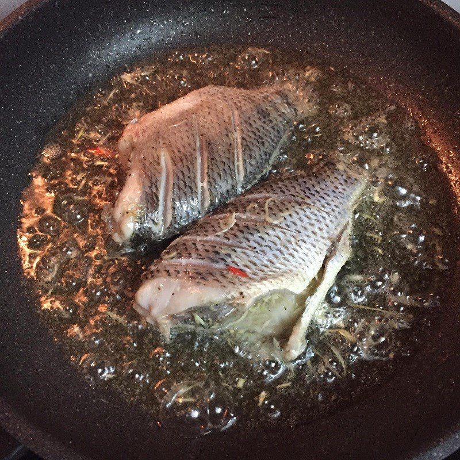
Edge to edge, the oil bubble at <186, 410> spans 0.027 m.
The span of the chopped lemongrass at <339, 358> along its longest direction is 0.018 m.
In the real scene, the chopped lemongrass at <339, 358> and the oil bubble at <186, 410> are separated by 0.082 m, point to point.
